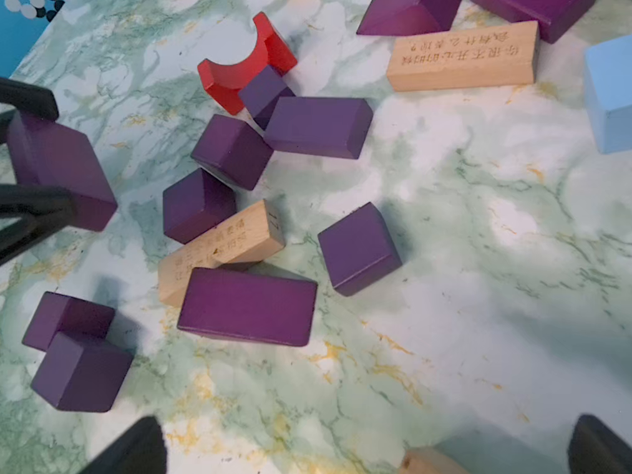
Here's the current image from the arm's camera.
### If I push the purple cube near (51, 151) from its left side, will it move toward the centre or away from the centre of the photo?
Toward the centre.

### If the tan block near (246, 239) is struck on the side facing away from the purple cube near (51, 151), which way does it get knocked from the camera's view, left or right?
Left.

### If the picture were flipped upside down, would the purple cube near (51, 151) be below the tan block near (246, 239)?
Yes.

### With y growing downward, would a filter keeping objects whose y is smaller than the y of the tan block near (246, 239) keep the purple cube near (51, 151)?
Yes.

